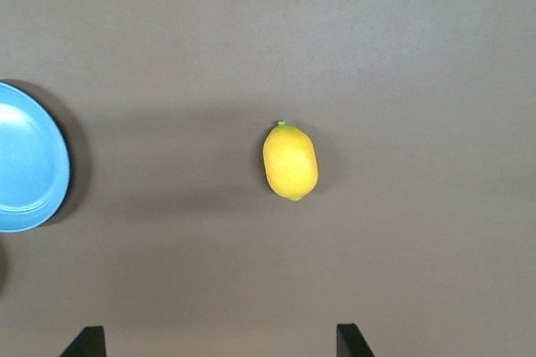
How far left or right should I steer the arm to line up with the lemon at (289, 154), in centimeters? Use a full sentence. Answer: The side-to-side move that centers the gripper on the lemon at (289, 154) is 5.9 centimeters to the right.
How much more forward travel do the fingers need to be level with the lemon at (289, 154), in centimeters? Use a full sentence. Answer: The along-axis distance from the fingertips to the lemon at (289, 154) works out to 27.2 centimeters.
